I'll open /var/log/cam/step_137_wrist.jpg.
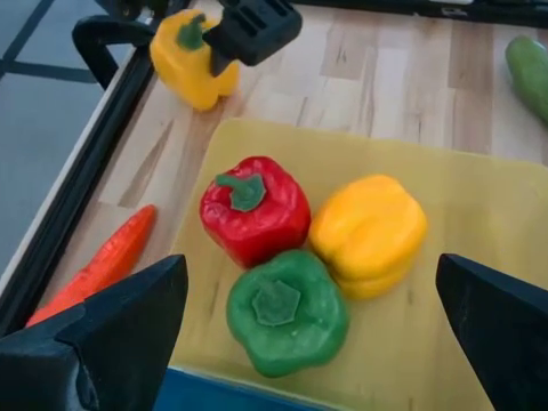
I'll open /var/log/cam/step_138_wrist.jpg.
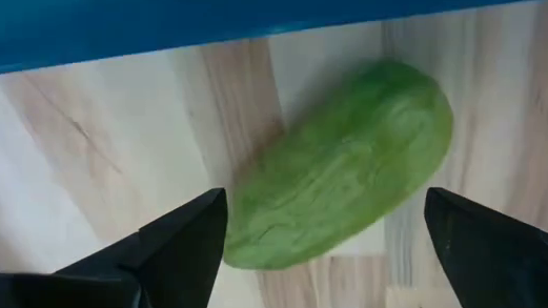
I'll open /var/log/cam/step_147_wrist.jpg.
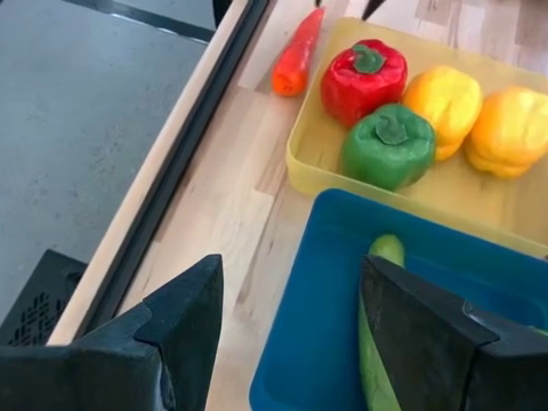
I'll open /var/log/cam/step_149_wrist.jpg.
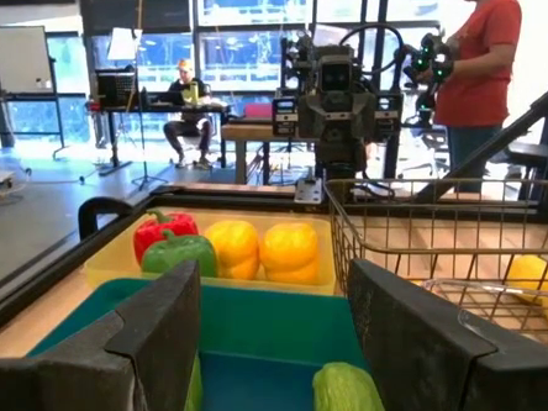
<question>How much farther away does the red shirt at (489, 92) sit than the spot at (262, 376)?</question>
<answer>171.0 cm</answer>
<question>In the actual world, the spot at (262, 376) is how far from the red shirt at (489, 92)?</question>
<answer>212.9 cm</answer>
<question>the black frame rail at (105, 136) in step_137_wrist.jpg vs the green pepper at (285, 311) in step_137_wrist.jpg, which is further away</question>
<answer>the black frame rail</answer>
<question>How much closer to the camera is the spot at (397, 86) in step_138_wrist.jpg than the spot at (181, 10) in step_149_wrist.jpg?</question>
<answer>418.3 cm</answer>
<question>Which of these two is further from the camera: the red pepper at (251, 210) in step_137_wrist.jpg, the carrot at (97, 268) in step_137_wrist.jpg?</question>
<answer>the carrot</answer>
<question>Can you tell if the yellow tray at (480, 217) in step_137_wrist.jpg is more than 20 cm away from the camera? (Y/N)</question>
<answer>Y</answer>
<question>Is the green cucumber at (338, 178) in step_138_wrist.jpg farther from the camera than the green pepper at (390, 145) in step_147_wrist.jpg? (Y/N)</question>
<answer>N</answer>
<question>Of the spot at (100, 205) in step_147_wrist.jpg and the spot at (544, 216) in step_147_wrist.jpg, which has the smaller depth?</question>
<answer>the spot at (544, 216) in step_147_wrist.jpg</answer>
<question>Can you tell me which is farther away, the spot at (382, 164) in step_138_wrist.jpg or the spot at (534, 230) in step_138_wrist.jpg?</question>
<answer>the spot at (382, 164) in step_138_wrist.jpg</answer>
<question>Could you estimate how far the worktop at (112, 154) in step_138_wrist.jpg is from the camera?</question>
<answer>18.2 cm</answer>
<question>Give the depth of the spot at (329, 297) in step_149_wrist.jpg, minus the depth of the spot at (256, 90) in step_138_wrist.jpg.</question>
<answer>20.9 cm</answer>
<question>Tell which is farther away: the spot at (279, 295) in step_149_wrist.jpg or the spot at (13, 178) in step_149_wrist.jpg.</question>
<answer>the spot at (13, 178) in step_149_wrist.jpg</answer>
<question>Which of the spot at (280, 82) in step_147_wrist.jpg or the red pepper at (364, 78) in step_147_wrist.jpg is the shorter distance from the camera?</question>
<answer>the red pepper at (364, 78) in step_147_wrist.jpg</answer>
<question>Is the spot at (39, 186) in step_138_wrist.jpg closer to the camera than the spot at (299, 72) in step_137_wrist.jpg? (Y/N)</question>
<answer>Y</answer>
